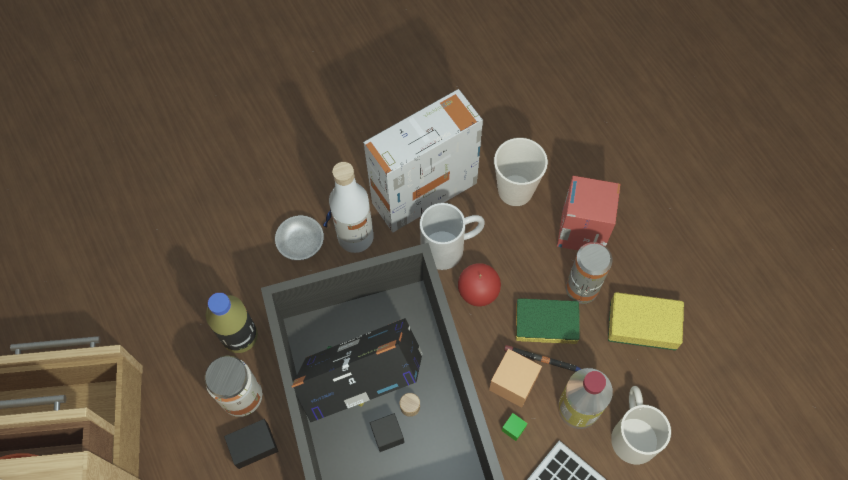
The real-world distance between the can near (588, 272) and the block near (387, 432) is approximately 0.38 metres.
The real width of the can near (588, 272) is roughly 0.05 metres.
Relative to the camera, the block near (387, 432) sits at a depth of 1.35 metres.
